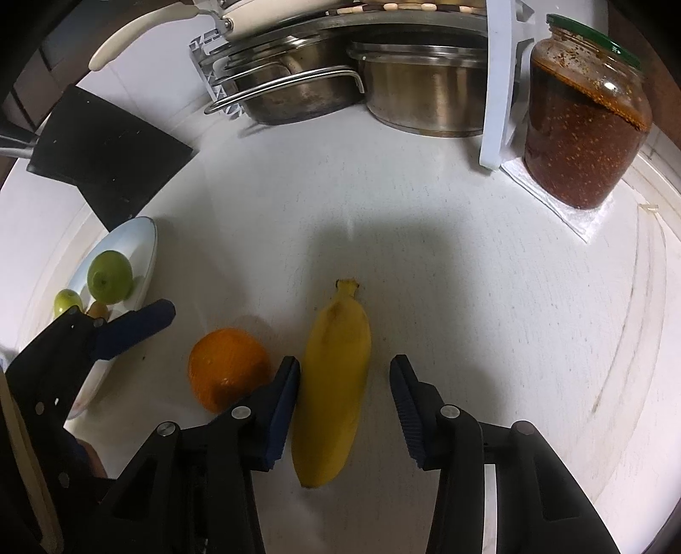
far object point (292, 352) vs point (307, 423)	Point (292, 352)
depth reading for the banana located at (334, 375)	0.107 meters
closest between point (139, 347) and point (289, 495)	Point (289, 495)
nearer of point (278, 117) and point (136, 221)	Point (136, 221)
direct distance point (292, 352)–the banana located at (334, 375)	0.041 meters
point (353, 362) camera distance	0.111 meters
